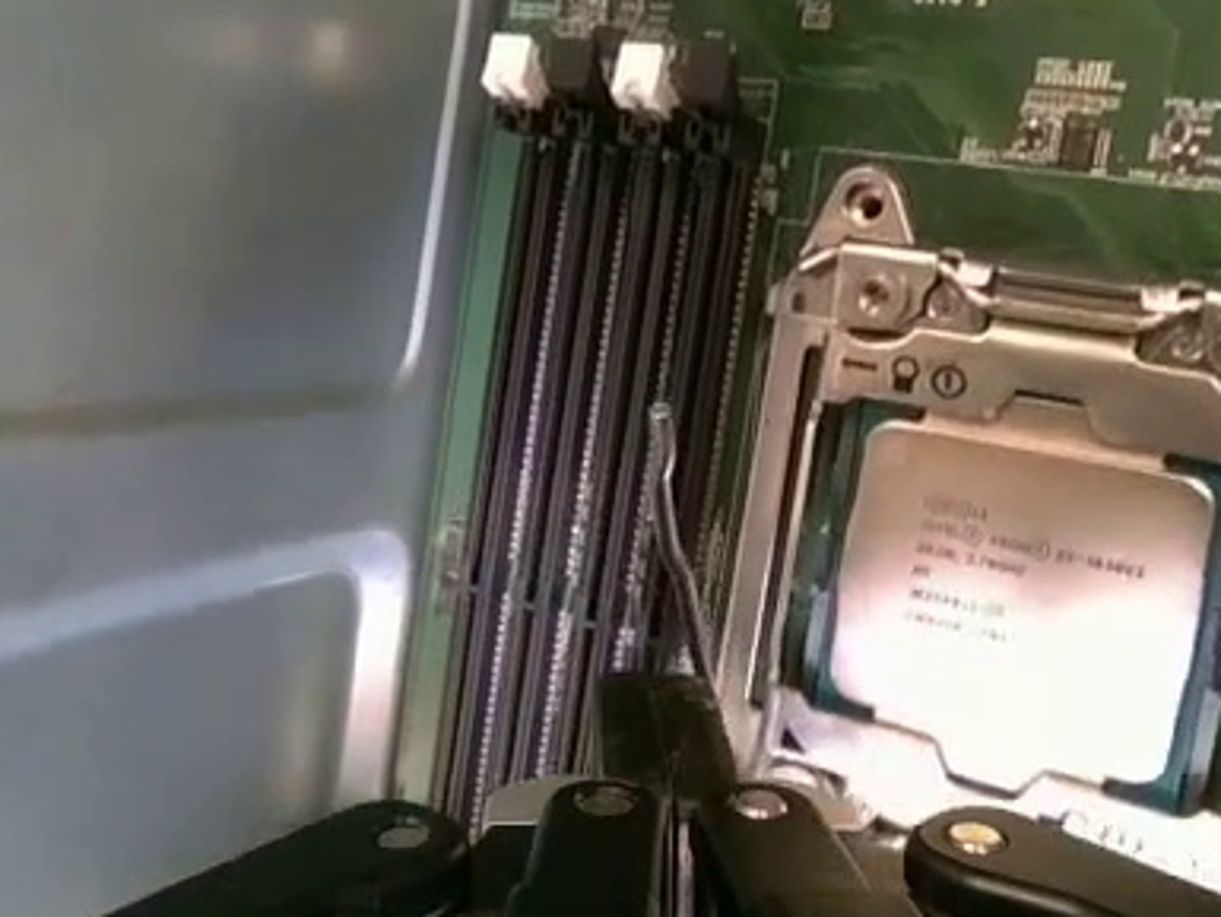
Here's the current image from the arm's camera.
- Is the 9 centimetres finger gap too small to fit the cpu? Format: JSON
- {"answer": false}
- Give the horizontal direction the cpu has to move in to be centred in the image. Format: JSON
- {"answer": "left"}
